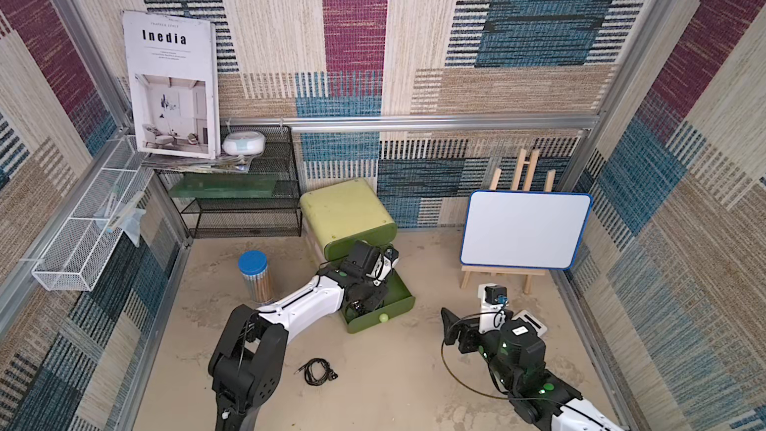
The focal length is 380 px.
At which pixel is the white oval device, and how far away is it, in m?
(239, 142), 0.882 m
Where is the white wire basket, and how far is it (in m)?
(76, 256), 0.720 m
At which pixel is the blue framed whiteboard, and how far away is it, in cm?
(501, 228), 98.0 cm
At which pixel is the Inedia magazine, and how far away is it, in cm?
(172, 123), 82.3 cm
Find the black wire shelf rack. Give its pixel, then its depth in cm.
(255, 202), 117.1 cm
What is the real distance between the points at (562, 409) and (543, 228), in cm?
54.3
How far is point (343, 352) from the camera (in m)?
0.969
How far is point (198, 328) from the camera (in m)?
1.015
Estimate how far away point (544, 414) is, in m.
0.574
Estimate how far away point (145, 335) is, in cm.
104.3
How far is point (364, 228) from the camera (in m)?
0.928
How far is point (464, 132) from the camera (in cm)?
101.5
